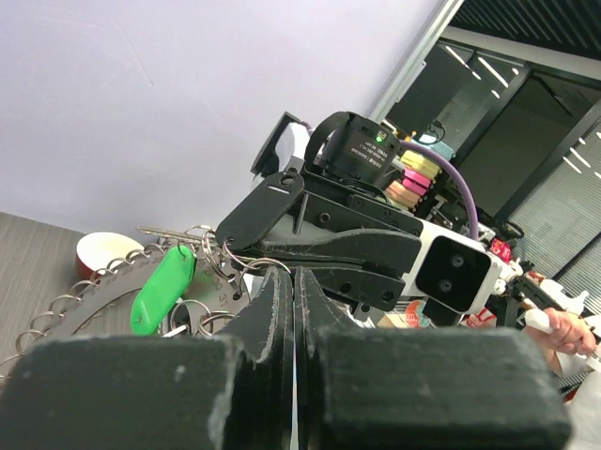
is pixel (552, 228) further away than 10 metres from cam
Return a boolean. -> False
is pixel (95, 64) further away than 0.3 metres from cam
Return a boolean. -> True
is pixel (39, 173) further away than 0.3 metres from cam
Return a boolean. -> True
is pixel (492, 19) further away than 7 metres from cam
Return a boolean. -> False
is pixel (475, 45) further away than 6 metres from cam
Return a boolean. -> False
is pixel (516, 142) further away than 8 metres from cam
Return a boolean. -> False
